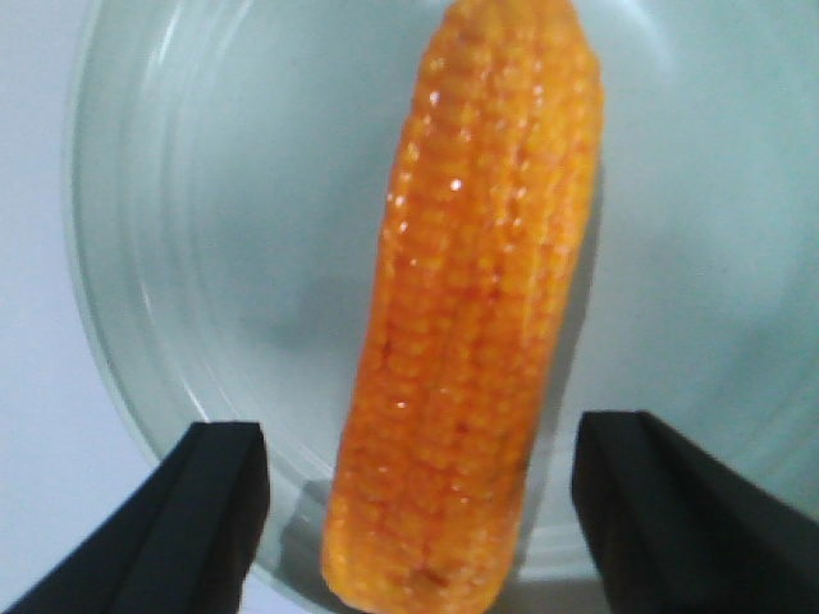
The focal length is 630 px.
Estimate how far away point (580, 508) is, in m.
0.113
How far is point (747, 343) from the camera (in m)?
0.138
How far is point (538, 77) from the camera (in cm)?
11.3
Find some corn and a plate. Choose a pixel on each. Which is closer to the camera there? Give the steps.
Corn: at (480, 321), depth ~ 11.6 cm
Plate: at (193, 256), depth ~ 16.7 cm
Depths: 11.6 < 16.7
Closer: corn
